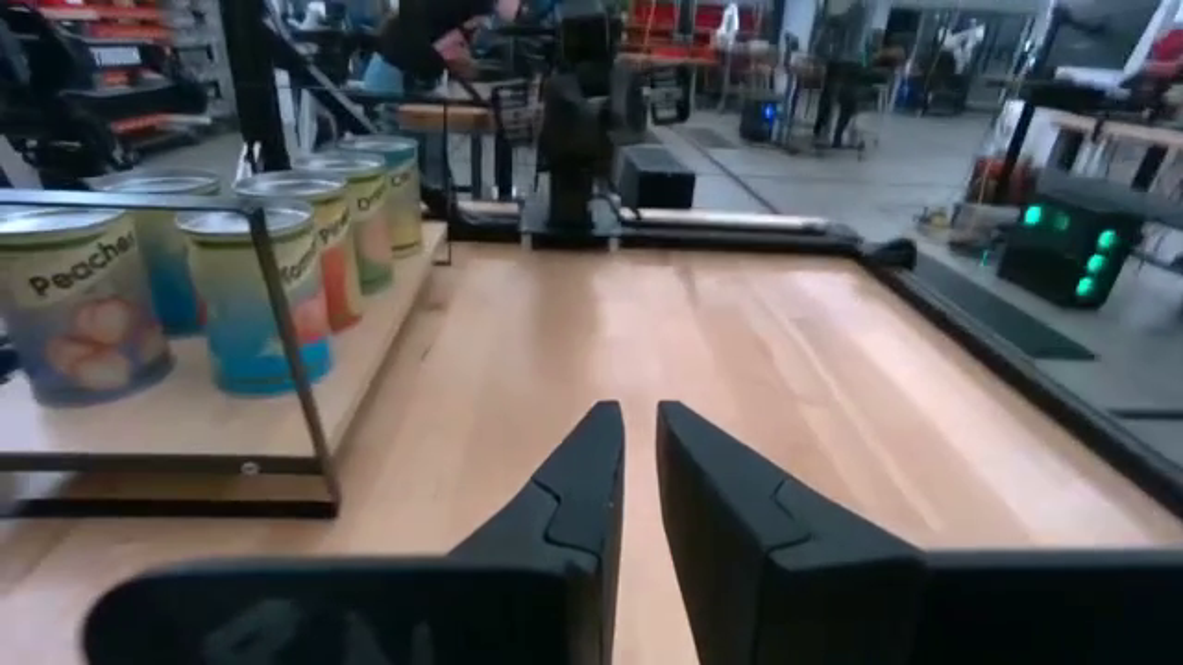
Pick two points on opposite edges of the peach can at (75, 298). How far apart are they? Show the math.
True span: about 10.5 cm
Edge pixels: (49, 209), (106, 400)
Apparent span = sqrt((106 - 49)^2 + (400 - 209)^2) = 199 px
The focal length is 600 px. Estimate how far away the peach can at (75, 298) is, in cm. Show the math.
Depth = focal length * true span / apparent span = 600 * 10.5 / 199 = 31.7 cm
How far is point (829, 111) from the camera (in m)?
4.972
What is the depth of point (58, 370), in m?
0.319
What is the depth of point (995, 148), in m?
3.713
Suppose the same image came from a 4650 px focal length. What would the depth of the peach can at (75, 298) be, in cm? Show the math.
Depth = focal length * true span / apparent span = 4650 * 10.5 / 199 = 245.4 cm
